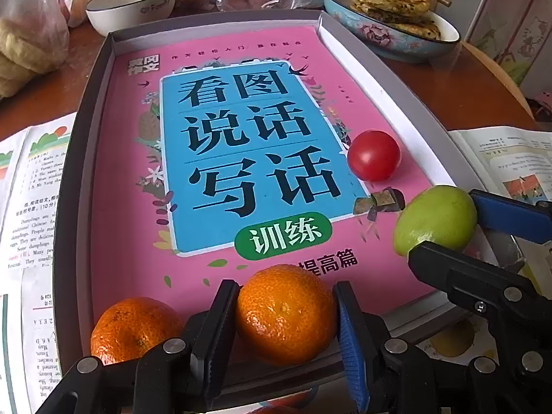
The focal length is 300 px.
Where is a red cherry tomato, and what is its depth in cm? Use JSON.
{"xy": [374, 152], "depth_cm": 16.1}
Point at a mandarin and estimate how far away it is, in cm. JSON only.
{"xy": [288, 312], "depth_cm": 9.7}
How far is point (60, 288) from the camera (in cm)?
9.7
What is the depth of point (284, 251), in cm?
14.9
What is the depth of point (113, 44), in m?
0.222
